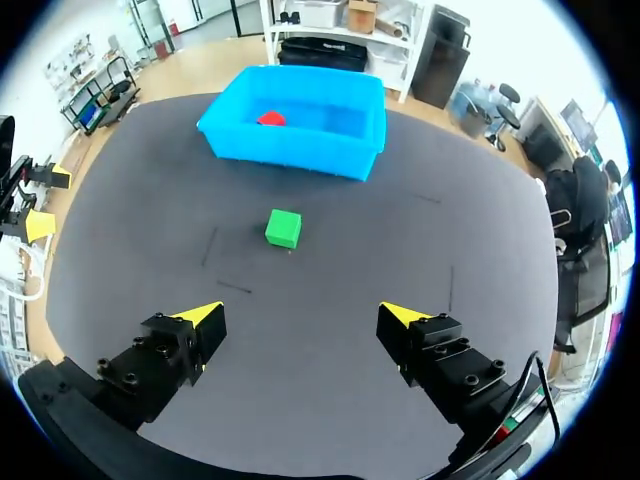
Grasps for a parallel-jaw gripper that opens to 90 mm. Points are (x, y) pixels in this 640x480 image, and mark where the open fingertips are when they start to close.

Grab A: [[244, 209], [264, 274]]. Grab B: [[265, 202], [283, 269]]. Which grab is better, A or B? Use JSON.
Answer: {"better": "B", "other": "misses"}

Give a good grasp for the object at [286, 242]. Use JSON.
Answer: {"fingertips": [[263, 227], [308, 237]]}

